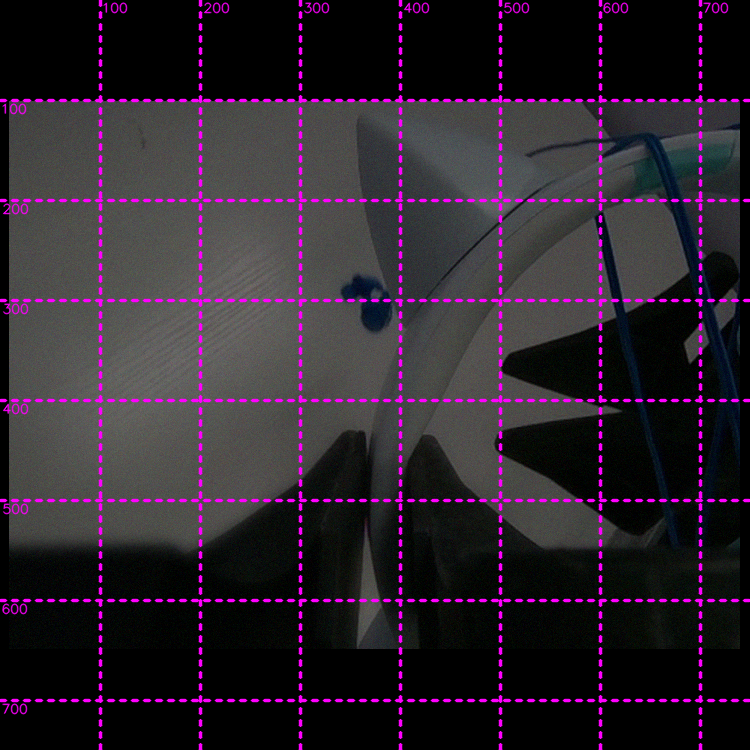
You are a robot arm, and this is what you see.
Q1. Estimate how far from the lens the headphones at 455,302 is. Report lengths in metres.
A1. 0.119 meters

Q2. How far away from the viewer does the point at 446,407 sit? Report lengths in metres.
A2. 0.504 meters

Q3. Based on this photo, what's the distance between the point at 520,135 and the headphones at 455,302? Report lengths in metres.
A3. 0.578 meters

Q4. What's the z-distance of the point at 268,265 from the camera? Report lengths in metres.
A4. 0.481 meters

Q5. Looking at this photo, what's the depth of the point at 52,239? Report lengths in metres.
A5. 0.427 meters

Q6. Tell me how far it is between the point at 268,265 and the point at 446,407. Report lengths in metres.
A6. 0.185 meters

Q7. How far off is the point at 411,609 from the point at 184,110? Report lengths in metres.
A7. 0.482 meters

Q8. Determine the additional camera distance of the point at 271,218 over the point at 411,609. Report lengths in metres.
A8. 0.375 meters

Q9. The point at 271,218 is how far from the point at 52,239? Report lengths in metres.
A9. 0.158 meters

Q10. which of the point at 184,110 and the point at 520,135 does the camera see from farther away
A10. the point at 520,135

